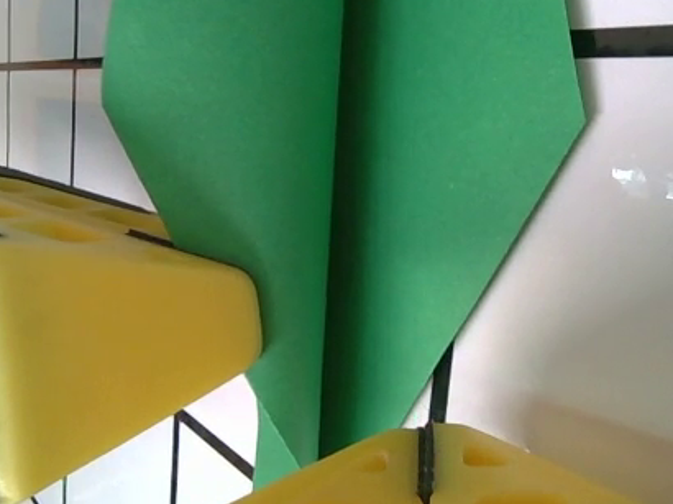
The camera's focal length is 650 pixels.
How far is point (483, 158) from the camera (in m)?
0.102
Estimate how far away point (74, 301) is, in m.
0.084
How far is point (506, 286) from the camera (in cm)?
10.2
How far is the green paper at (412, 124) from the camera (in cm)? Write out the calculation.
Real span ≈ 6.8 cm
Opposite edges: (135, 164), (578, 101)
Span in pixels = sqrt((578 - 135)^2 + (164 - 101)^2) = 447 px
Depth = focal length * real span / span in pixels = 650 * 6.8 / 447 = 9.9 cm
